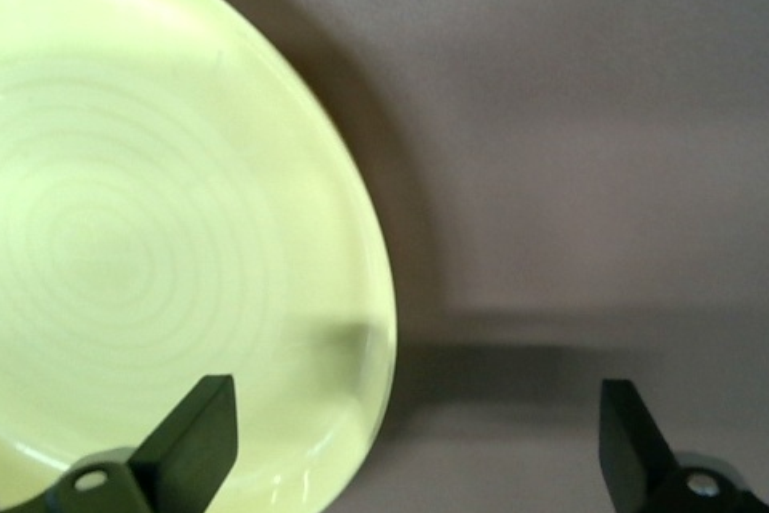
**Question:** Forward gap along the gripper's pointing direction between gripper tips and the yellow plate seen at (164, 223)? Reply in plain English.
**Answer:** 0.005 m in the pointing direction.

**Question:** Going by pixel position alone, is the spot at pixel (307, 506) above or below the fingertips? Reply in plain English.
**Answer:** In the image, the spot at pixel (307, 506) is below the fingertips.

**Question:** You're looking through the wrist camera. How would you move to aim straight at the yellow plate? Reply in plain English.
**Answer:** Shift 0.069 m to the left and 0.045 m up.

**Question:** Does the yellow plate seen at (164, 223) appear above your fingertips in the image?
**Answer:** Yes.

